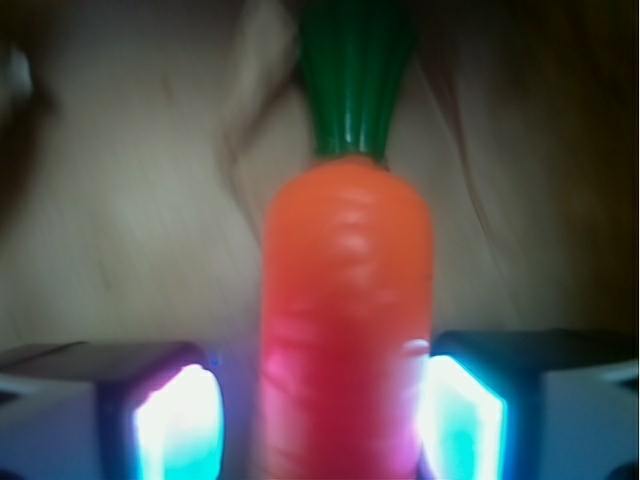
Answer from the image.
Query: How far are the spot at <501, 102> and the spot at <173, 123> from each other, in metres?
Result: Looks like 0.094 metres.
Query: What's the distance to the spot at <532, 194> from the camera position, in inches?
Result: Somewhere near 3.6 inches.
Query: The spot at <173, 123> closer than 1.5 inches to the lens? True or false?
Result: False.
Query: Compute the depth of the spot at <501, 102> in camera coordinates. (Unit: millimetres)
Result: That's 91 millimetres.
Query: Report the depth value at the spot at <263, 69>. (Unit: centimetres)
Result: Roughly 9.0 centimetres.
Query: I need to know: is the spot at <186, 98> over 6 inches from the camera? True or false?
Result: False.
